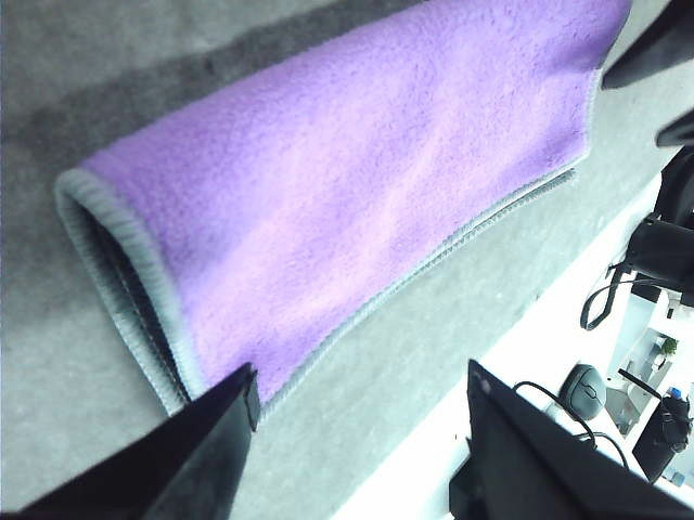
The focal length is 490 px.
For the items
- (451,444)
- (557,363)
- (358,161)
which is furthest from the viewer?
(557,363)

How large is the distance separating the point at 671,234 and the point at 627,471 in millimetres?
516

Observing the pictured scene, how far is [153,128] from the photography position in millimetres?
109

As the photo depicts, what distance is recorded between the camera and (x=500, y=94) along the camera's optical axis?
0.21 meters

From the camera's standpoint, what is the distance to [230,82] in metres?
0.13

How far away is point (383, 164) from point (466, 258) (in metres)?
0.12

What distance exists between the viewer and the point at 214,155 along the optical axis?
113mm

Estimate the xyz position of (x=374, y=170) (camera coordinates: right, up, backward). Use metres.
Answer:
(0.005, 0.030, -0.167)

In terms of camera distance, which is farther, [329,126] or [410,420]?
[410,420]

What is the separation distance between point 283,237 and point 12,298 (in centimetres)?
6.8

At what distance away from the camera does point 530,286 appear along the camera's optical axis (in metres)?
0.37

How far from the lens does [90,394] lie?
0.14 m

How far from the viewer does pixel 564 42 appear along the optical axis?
0.22 metres

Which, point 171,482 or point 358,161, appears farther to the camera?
point 358,161

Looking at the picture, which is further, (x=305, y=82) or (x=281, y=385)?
(x=281, y=385)

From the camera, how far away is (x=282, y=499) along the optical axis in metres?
0.24

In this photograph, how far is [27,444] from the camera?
13.2 centimetres

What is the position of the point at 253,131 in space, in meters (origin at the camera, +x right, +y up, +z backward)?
(-0.026, 0.031, -0.121)

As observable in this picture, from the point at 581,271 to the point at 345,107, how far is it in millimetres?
368

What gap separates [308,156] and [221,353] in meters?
0.06

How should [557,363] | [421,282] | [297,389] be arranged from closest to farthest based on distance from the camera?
1. [297,389]
2. [421,282]
3. [557,363]

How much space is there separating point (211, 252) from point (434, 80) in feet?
0.32

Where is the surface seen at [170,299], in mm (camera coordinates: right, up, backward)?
(-45, -10, -117)
